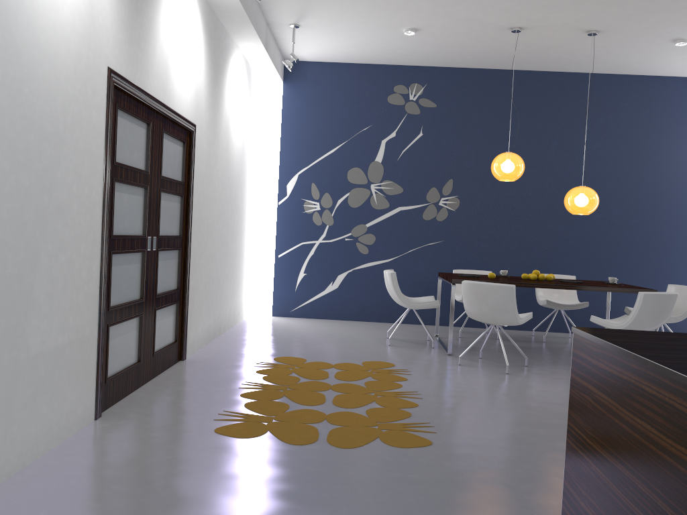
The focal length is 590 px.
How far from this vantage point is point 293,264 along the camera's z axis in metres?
8.17

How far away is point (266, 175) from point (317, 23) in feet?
8.04

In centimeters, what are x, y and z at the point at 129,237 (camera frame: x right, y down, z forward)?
(-141, -13, 390)

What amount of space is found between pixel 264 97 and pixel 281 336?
11.9ft

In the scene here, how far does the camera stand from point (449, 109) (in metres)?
8.02

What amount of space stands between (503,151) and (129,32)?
18.2 ft

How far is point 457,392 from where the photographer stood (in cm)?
458

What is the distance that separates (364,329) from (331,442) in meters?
4.16

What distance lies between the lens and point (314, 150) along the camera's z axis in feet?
26.6

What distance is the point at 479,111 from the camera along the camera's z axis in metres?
8.00

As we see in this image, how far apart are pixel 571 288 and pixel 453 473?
11.6 feet

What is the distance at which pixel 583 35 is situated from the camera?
6542 millimetres

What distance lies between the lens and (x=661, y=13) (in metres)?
5.83

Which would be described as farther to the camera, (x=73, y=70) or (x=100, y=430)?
(x=100, y=430)

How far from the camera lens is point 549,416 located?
4072mm

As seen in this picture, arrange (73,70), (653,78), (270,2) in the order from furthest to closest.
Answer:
(653,78)
(270,2)
(73,70)

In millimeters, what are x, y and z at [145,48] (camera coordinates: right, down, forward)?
(-1320, -1396, 3974)

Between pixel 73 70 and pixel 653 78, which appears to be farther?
pixel 653 78

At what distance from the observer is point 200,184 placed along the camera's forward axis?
5.43 meters

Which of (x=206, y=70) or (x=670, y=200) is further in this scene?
(x=670, y=200)

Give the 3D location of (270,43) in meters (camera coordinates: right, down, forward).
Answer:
(-0.86, -2.50, 6.93)

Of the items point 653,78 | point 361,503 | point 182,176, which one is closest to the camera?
point 361,503

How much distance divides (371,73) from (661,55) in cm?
355
